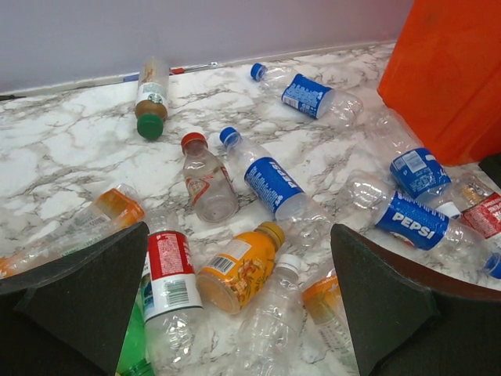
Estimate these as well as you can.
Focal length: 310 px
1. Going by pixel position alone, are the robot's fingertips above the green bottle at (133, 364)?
yes
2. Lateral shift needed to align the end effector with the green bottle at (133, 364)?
0.111 m to the left
